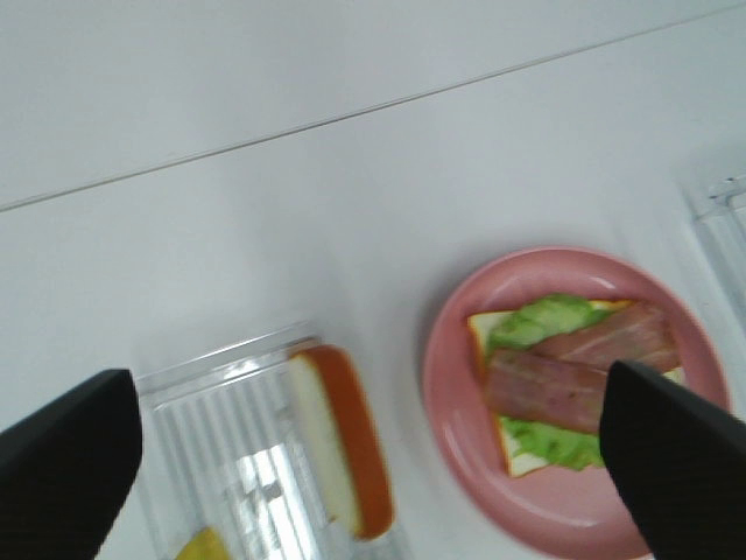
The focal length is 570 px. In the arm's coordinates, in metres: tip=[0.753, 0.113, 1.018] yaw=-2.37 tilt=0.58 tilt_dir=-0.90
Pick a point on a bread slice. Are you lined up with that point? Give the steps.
Bread slice: pixel (339, 438)
Spot straight below the gripper: (340, 392)
Offset right in the image ≈ 0.000 m
Offset up in the image ≈ -0.020 m
Image right, in the arm's axes = (cos(yaw), sin(yaw)) = (cos(-2.37), sin(-2.37)) = (-0.717, -0.697)
Image up, in the arm's axes = (-sin(yaw), cos(yaw)) = (0.697, -0.717)
Move = offset right · image right + offset up · image up = 0.000 · (-0.717, -0.697) + (-0.020) · (0.697, -0.717) = (-0.014, 0.014) m
Target = tip + move = (0.753, 0.113) + (-0.014, 0.014) = (0.739, 0.127) m
Length of the move = √((-0.014)² + 0.014²) = 0.01980 m
Lined up (within 0.02 m)? 0.01980 < 0.02, so yes
